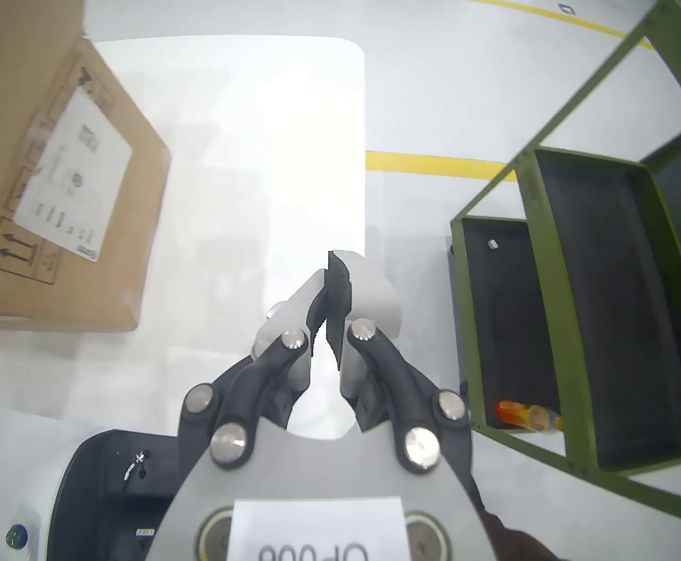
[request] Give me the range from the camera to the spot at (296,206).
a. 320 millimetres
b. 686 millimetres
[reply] a. 320 millimetres
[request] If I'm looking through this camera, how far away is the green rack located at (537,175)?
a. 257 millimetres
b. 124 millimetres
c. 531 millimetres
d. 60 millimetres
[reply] c. 531 millimetres
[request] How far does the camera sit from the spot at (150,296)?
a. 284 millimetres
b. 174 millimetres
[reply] a. 284 millimetres
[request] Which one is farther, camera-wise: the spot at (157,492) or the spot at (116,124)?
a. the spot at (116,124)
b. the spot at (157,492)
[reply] b. the spot at (157,492)
